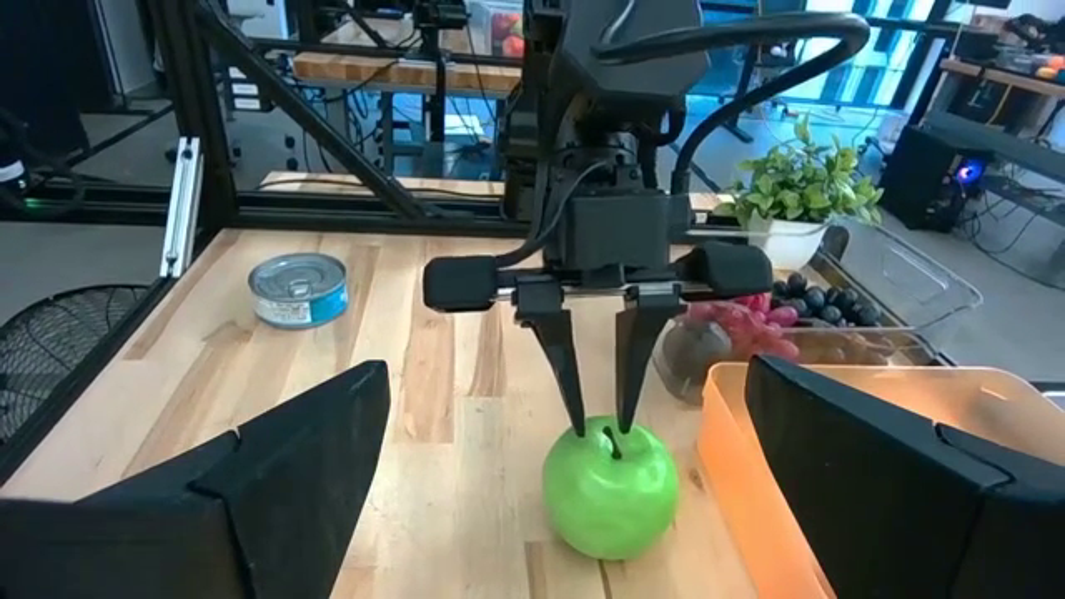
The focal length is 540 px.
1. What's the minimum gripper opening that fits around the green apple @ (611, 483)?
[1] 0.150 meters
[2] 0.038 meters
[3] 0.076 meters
3
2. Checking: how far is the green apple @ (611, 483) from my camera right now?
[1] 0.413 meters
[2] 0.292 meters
2
